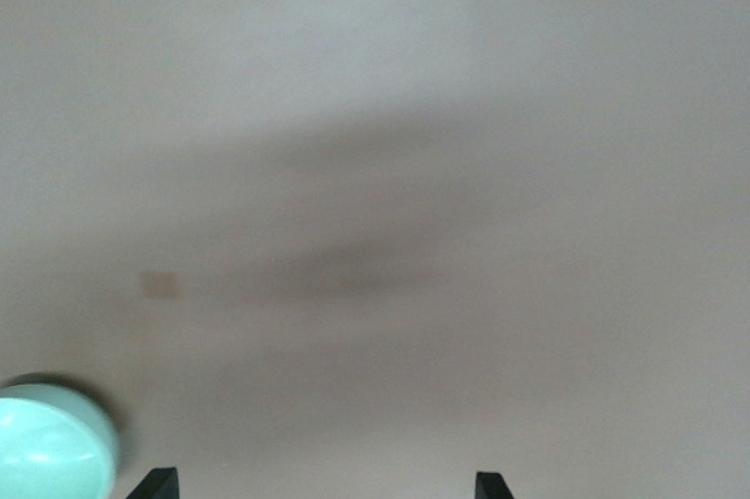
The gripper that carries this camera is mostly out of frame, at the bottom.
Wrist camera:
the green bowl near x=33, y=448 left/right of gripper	left
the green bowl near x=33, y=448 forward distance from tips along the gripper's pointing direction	27.6cm
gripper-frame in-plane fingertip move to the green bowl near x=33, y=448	left by 28.4cm; down by 10.8cm
